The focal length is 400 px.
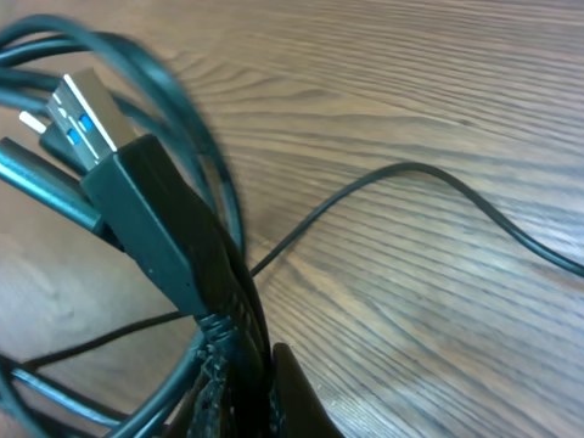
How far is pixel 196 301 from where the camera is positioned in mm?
73

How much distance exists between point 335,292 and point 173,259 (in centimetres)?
20.1

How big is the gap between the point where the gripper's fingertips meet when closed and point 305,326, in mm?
176

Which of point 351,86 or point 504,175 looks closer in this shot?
point 504,175

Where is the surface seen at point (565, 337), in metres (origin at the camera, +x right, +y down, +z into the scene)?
(0.134, 0.059, 0.203)

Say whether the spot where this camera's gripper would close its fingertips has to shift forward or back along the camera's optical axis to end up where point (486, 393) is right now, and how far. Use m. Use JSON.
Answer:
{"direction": "forward", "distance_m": 0.118}

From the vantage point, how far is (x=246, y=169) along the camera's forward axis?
31.8cm

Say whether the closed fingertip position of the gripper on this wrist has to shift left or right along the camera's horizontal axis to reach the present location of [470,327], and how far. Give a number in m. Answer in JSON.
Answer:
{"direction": "right", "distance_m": 0.104}

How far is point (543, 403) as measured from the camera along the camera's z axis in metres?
0.201

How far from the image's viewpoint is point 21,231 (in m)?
0.464

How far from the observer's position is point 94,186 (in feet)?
0.228

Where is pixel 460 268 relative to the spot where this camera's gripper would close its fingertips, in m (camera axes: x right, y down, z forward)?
(0.102, -0.006, 0.137)

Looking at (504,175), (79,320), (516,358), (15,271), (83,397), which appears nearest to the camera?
(516,358)

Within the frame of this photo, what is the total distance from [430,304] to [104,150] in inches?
8.28

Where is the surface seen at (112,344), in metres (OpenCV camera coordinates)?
(-0.163, 0.114, 0.347)

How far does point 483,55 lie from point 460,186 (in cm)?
8.5

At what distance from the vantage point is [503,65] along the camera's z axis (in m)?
0.245

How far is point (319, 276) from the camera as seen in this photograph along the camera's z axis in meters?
0.269

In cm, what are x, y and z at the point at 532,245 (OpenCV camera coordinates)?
(12.7, 1.4, 21.8)

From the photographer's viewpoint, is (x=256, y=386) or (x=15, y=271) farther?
(x=15, y=271)

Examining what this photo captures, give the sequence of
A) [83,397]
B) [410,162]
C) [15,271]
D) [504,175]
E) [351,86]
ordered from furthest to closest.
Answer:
[15,271] > [83,397] > [351,86] > [410,162] > [504,175]

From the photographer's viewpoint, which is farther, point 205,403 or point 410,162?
point 410,162

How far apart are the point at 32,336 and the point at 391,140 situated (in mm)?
415

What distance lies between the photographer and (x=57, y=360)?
379 millimetres

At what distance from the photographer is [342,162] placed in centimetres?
28.0

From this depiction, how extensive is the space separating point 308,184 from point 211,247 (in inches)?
8.56

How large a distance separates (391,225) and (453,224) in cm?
3.6
